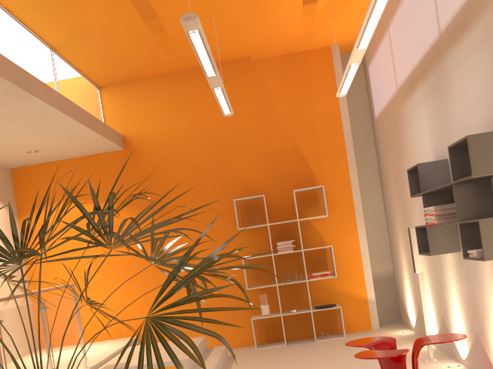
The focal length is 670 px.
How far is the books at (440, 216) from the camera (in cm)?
541.7
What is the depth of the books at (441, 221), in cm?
541.9
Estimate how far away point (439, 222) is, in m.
5.41
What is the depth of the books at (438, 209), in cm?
542.7
